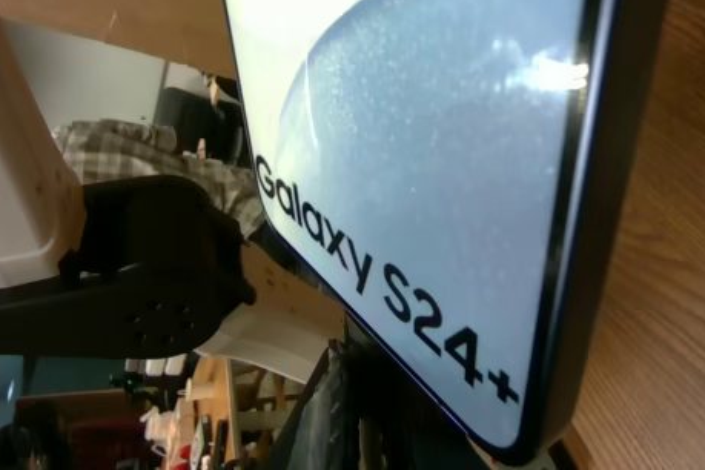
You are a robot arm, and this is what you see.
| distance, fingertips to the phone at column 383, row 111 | 5.6 cm |
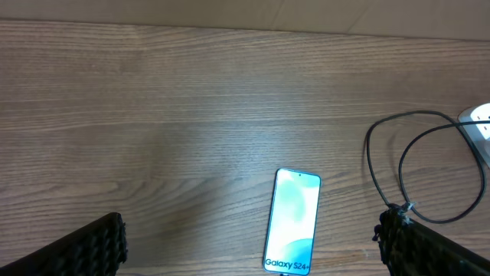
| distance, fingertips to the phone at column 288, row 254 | 33.0 cm |
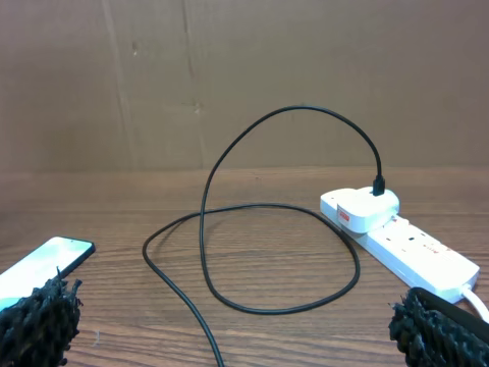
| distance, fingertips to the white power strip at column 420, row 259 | 30.3 cm |
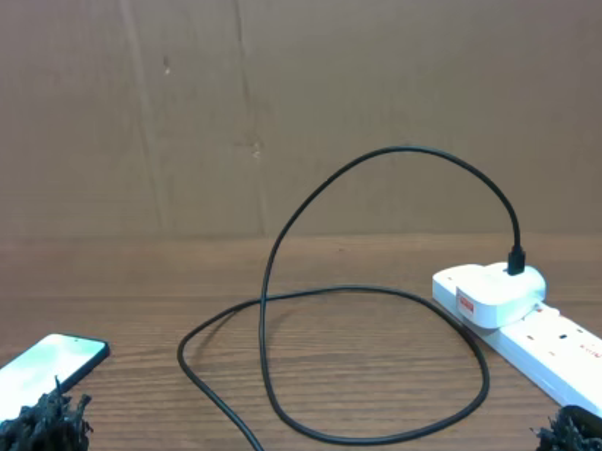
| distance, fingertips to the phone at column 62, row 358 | 40.0 cm |
